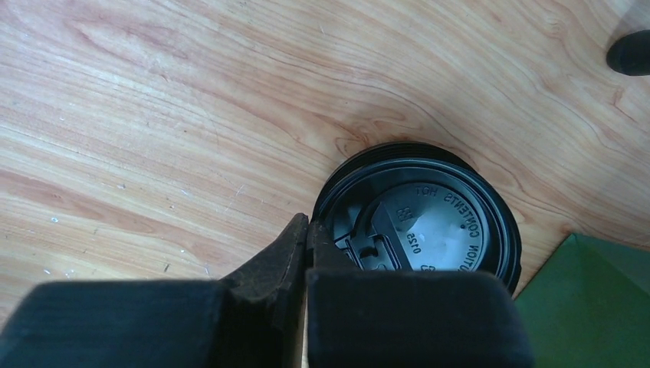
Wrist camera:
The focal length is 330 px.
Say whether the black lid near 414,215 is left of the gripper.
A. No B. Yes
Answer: A
